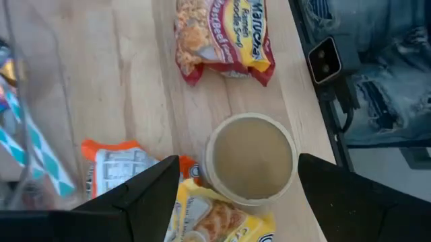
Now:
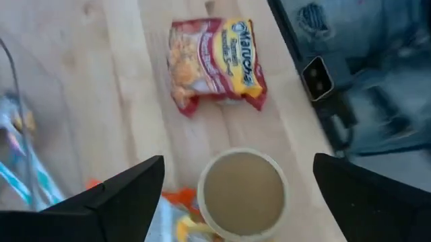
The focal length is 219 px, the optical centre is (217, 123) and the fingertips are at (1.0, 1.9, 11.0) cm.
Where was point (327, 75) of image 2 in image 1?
[336, 57]
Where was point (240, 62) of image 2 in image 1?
[250, 34]
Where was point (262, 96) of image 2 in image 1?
[270, 71]
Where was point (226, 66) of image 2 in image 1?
[236, 36]
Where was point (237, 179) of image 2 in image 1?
[247, 143]
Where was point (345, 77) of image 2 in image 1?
[353, 61]
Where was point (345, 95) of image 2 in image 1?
[350, 79]
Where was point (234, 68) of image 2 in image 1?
[243, 39]
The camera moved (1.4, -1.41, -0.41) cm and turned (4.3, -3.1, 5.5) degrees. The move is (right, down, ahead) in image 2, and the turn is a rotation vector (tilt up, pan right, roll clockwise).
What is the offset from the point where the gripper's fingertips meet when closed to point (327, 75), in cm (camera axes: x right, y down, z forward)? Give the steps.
Match in image 1: (336, 57)
Lens distortion: small
With the camera's turn undone = (336, 57) rotated by (-4.3, 3.1, -5.5) degrees = (343, 61)
Shift in x = 343 − 327 = 16 px
Pixels from centre = 343 − 217 = 126 px
Depth = (focal length × move right − pixels from centre × move ahead) / shift = (219 × 1.4 − 126 × (-0.41)) / 16 = (306.6 − (-51.66)) / 16 = 358.26 / 16 = 22.4 cm
Right of the camera = (x − centre x) × depth / focal length = (327 − 217) × 22.4 / 219 = 11.3 cm
Down from the camera = (y − centre y) × depth / focal length = (75 − 123) × 22.4 / 219 = -4.9 cm
From the fingertips = (right, down, depth) − fingertips = (11.3, -4.9, 22.4) − (1.0, 1.9, 11.0) = (10.3, -6.8, 11.4) cm
If I closed now, would that point be between the fingertips? no
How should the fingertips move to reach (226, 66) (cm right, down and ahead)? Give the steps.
Match in image 1: (236, 36)
Lens distortion: small
With the camera's turn undone = (236, 36) rotated by (-4.3, 3.1, -5.5) degrees = (240, 52)
Shift in x = 240 − 226 = 14 px
Pixels from centre = 240 − 217 = 23 px
Depth = (focal length × move right − pixels from centre × move ahead) / shift = (219 × 1.4 − 23 × (-0.41)) / 14 = (306.6 − (-9.43)) / 14 = 316.03 / 14 = 22.6 cm
Right of the camera = (x − centre x) × depth / focal length = (226 − 217) × 22.6 / 219 = 0.9 cm
Down from the camera = (y − centre y) × depth / focal length = (66 − 123) × 22.6 / 219 = -5.9 cm
From the fingertips = (right, down, depth) − fingertips = (0.9, -5.9, 22.6) − (1.0, 1.9, 11.0) = (-0.1, -7.8, 11.6) cm
If I closed now, would that point be between the fingertips? no
